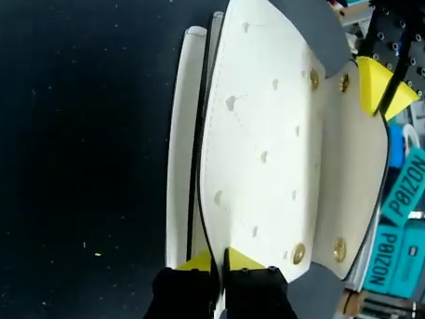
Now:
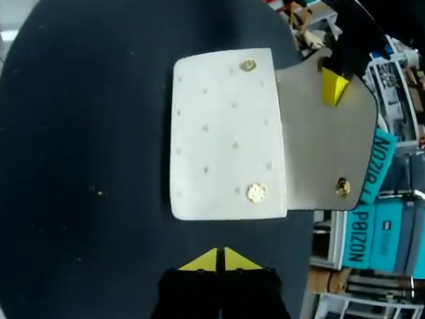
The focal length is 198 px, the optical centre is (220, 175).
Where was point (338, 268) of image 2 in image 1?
[358, 290]
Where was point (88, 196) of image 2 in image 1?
[78, 257]
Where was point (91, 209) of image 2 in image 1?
[85, 278]
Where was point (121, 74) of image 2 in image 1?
[149, 31]
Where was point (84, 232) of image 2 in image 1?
[77, 309]
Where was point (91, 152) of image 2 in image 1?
[79, 173]
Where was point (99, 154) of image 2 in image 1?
[94, 180]
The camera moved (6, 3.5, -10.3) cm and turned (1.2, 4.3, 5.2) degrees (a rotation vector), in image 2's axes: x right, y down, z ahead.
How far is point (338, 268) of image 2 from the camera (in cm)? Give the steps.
Match in image 1: (358, 290)
Lens distortion: too large to triangulate
Depth ≈ 82.2 cm
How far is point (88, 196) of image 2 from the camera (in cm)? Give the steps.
Match in image 1: (78, 257)
Lens distortion: too large to triangulate
Depth ≈ 18.3 cm
